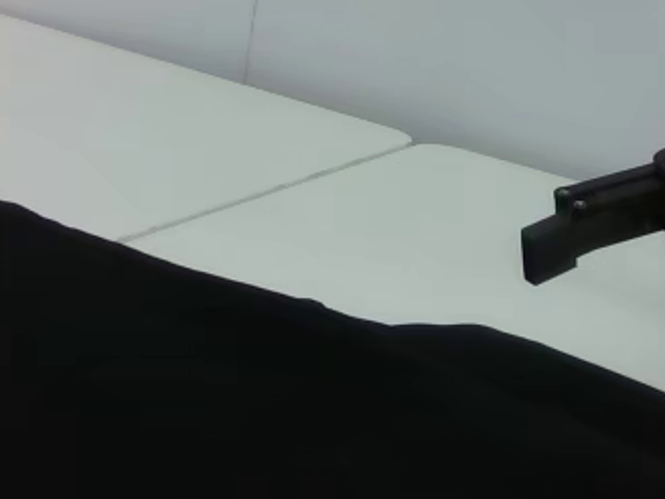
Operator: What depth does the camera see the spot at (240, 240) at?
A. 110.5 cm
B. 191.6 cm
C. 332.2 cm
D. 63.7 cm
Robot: D
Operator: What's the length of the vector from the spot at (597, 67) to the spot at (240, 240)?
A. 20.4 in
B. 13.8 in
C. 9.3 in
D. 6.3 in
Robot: B
